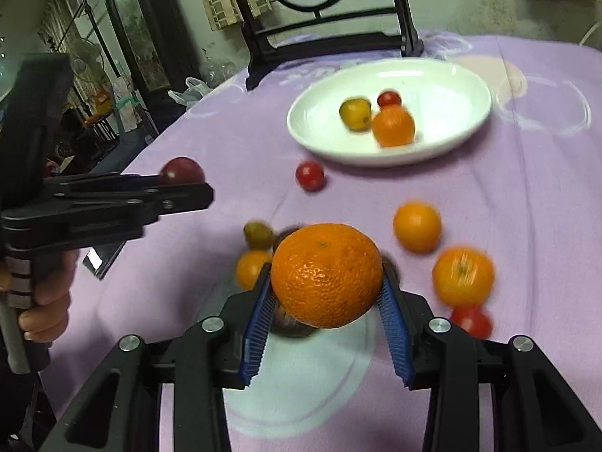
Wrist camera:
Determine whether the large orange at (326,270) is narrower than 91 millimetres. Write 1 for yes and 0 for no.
1
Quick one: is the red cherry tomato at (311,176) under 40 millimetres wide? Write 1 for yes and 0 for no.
1
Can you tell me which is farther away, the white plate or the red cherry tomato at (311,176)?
the white plate
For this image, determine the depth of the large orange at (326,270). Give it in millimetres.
97 millimetres
